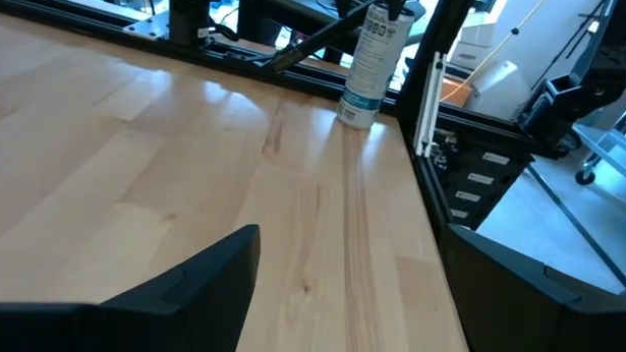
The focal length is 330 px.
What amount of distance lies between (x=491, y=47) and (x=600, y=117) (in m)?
0.969

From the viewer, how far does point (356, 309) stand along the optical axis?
0.240 metres

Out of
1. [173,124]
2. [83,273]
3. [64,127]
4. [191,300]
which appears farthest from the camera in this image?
[173,124]

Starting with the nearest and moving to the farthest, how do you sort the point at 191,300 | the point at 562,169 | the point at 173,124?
1. the point at 191,300
2. the point at 173,124
3. the point at 562,169

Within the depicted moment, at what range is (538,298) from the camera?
62mm

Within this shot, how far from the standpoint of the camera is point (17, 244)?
215 millimetres

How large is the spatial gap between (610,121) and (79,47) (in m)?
3.064

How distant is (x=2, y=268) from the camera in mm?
202

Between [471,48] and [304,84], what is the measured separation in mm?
2793

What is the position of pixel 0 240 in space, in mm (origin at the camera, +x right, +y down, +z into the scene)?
(-204, 42, 215)

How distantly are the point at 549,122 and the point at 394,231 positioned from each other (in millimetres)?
396

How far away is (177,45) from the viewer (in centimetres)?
49.4

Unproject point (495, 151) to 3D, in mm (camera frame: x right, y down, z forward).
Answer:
(304, -41, 545)

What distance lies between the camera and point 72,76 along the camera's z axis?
39.0 centimetres

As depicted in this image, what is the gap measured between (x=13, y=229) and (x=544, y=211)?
2.462 meters

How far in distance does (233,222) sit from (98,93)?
0.245 m

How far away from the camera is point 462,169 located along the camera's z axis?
565mm

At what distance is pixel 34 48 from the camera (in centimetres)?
41.9

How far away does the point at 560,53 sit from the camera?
272.1 cm

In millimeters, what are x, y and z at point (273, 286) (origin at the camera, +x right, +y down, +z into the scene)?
(-29, 80, 238)

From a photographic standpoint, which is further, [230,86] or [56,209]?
[230,86]

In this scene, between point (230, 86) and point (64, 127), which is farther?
point (230, 86)
